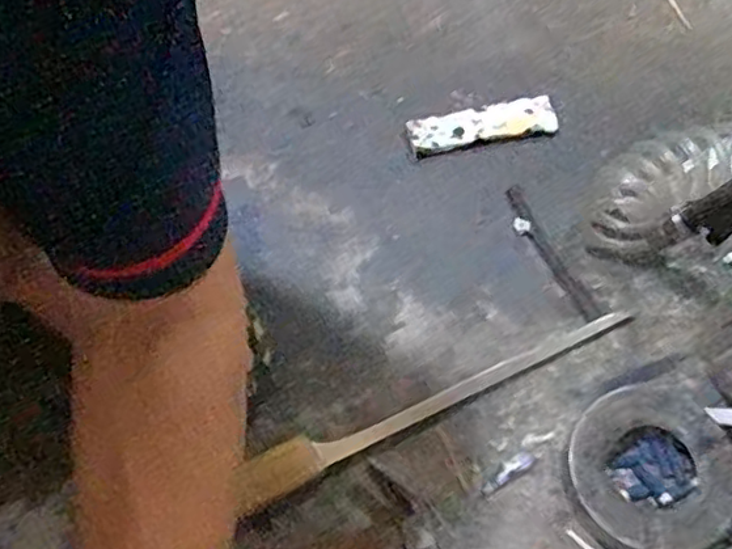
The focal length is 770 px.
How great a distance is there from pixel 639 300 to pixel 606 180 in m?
0.099

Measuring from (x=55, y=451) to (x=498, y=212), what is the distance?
38.5cm

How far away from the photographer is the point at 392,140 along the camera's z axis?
0.676 metres

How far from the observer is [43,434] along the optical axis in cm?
54.0

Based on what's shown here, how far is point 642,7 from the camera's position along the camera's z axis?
0.781 m

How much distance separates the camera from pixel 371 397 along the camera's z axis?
22.57 inches

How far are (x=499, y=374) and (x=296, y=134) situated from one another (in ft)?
0.932

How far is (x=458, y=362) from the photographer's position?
0.585 metres

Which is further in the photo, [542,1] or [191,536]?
[542,1]

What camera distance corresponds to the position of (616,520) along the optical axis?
504 mm

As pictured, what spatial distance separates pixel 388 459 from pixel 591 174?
0.283 meters

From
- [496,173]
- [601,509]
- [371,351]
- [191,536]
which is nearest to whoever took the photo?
[191,536]

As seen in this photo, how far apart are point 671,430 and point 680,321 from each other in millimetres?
95

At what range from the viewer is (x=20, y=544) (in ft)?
1.709

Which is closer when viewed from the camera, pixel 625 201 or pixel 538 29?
pixel 625 201

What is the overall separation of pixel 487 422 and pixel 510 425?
1.6 centimetres

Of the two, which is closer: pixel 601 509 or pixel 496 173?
pixel 601 509

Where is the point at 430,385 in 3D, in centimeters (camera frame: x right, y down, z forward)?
(4.8, 8.3, 57.9)

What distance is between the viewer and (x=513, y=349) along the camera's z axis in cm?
59.0

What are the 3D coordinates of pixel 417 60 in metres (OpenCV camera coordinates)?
(0.048, -0.200, 0.719)

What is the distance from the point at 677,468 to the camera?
53.9 cm

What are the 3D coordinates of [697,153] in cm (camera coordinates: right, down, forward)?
(25.5, -9.3, 59.6)

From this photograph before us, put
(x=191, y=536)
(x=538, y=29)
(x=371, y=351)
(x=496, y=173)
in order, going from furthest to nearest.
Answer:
1. (x=538, y=29)
2. (x=496, y=173)
3. (x=371, y=351)
4. (x=191, y=536)
